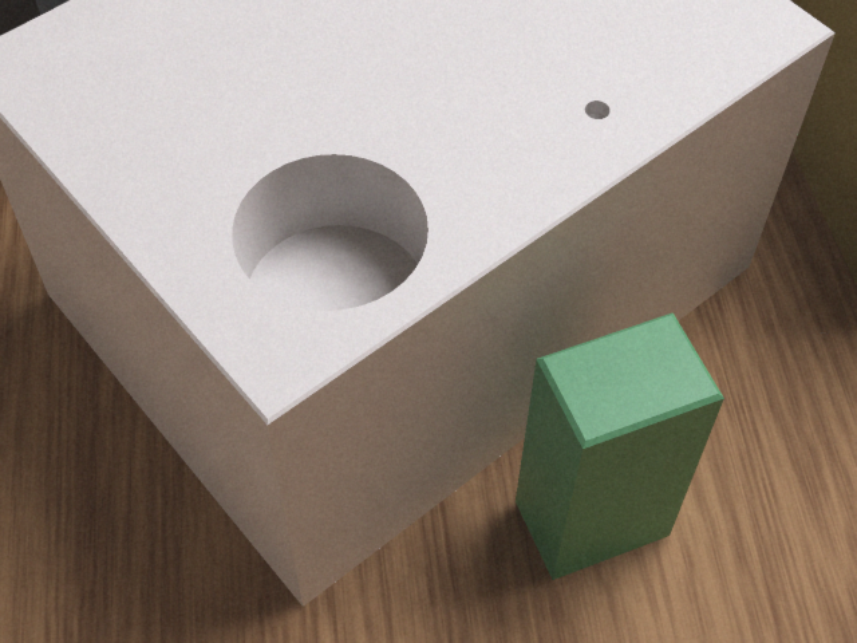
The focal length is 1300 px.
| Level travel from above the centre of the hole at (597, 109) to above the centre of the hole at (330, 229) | 0.050 m |
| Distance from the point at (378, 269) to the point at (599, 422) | 0.047 m |
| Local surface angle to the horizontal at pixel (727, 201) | 90 degrees |
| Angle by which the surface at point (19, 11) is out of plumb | 0 degrees |
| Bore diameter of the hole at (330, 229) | 0.030 m |
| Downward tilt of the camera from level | 57 degrees |
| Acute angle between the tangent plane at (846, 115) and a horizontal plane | 90 degrees |
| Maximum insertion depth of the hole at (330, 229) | 0.019 m |
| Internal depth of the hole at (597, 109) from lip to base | 0.003 m |
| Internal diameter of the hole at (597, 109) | 0.004 m |
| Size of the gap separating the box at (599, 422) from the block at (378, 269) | 0.009 m |
